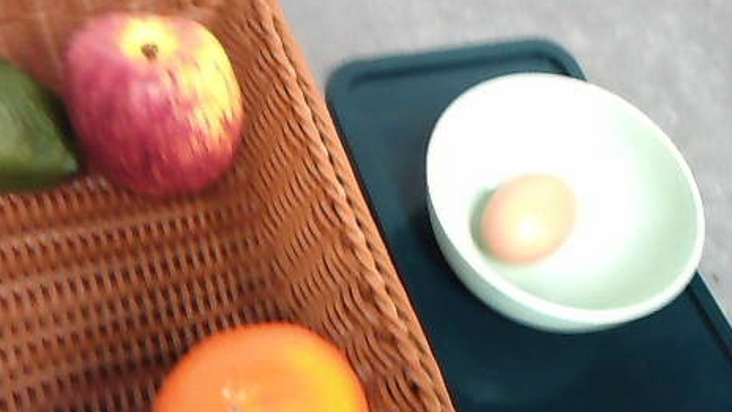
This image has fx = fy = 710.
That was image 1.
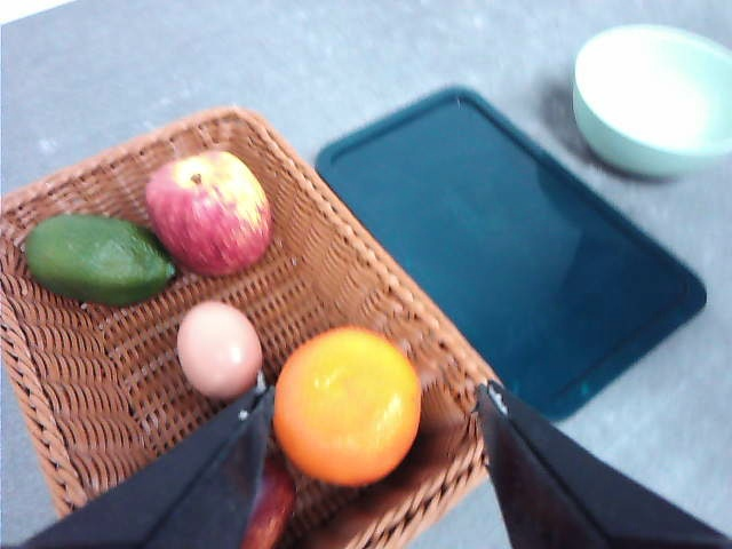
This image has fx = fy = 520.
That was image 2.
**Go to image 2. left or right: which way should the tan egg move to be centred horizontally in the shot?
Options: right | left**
right

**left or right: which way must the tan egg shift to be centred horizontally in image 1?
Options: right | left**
left

